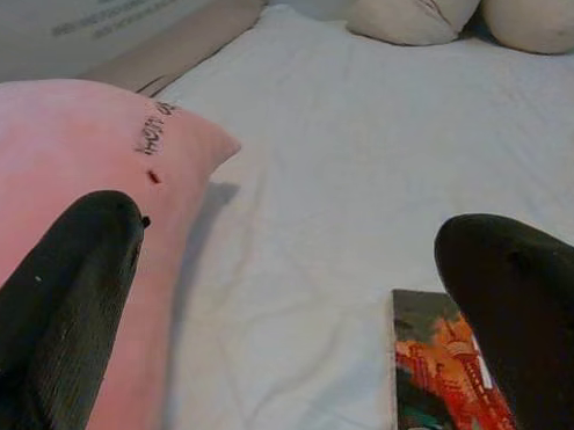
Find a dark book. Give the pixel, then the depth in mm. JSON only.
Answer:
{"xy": [453, 383], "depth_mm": 332}

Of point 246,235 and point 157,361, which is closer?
point 157,361

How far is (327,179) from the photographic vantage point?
559mm

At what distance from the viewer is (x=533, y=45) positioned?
0.988 metres

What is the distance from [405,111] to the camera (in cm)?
73.0

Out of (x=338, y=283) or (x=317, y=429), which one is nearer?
(x=317, y=429)

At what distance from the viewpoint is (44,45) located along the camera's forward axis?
55.1 cm

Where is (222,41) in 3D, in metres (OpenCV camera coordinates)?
(-0.137, -0.364, 0.970)

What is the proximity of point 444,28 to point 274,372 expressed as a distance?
92.6 cm

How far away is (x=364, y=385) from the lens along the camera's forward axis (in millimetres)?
334

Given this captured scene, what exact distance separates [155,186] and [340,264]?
0.199m

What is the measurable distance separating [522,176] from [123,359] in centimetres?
52.4

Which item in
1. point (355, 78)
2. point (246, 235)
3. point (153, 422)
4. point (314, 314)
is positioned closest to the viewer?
point (153, 422)

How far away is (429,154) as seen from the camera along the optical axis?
2.038 feet

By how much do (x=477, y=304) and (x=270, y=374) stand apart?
265mm

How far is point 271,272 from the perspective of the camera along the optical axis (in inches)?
16.61

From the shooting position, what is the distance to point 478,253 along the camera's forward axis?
0.092 metres

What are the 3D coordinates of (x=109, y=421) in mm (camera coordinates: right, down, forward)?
(-74, 86, 198)
